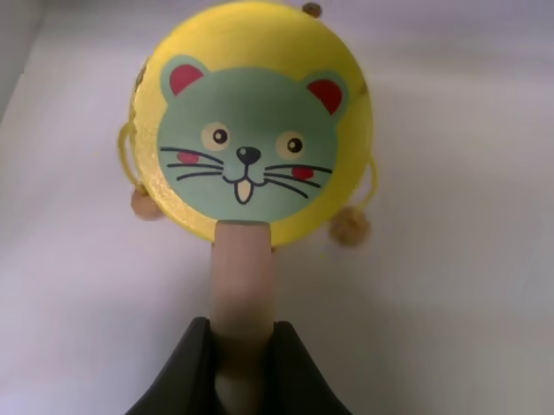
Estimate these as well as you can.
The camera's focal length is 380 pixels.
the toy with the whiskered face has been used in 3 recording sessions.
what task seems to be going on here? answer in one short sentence a gripper seems to be holding or picking up a toy by its handle.
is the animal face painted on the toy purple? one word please no
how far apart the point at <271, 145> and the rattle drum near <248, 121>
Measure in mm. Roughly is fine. 8
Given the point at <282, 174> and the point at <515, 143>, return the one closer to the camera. point at <282, 174>
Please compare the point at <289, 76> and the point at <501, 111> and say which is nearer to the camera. point at <289, 76>
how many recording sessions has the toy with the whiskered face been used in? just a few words 3 sessions
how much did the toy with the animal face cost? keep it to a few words can't tell from the photo
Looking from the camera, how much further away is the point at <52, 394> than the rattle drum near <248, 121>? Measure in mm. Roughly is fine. 21
